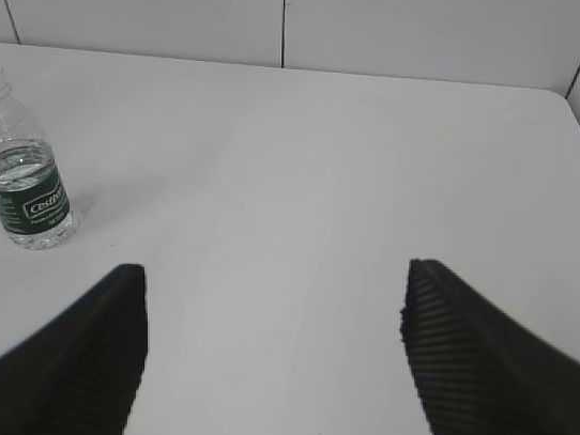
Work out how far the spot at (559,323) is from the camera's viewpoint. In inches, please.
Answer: Around 18.1 in
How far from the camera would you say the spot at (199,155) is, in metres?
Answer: Around 0.603 m
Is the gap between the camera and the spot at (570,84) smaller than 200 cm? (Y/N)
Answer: Y
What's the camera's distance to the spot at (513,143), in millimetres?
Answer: Around 653 mm
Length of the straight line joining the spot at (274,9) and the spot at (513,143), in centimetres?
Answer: Around 35.5 cm
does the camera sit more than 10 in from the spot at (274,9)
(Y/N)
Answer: Y
